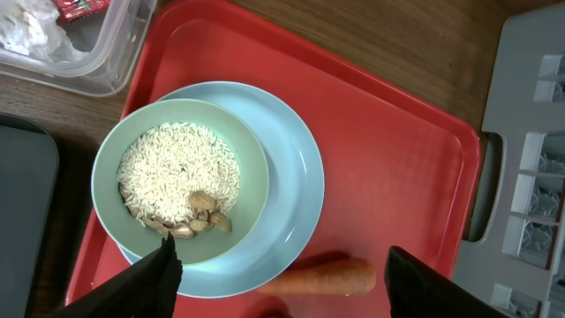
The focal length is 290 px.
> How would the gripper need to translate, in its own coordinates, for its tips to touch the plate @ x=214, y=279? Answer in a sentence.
Move the gripper 2.4 inches to the left, 5.4 inches down and 4.4 inches forward.
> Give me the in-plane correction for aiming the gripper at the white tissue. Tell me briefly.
Just 6.3 inches to the left and 2.5 inches up.
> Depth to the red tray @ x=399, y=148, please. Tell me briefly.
13.2 inches, roughly.
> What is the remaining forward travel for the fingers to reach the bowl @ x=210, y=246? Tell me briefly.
About 3.8 inches along the axis.
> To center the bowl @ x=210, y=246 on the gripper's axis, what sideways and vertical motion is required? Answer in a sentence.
Aligning the claw with the bowl @ x=210, y=246 in the gripper's own frame takes 2.2 inches to the left and 3.3 inches down.
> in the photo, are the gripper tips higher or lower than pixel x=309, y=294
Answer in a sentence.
The gripper tips are higher in the photo.
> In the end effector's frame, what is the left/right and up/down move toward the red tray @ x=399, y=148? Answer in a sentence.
In the tool frame, pointing the fingers straight at the red tray @ x=399, y=148 calls for a shift of 5.4 inches to the right and 2.5 inches down.
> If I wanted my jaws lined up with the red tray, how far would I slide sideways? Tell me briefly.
Something like 5.4 inches to the right.
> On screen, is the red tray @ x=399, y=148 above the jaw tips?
Yes.
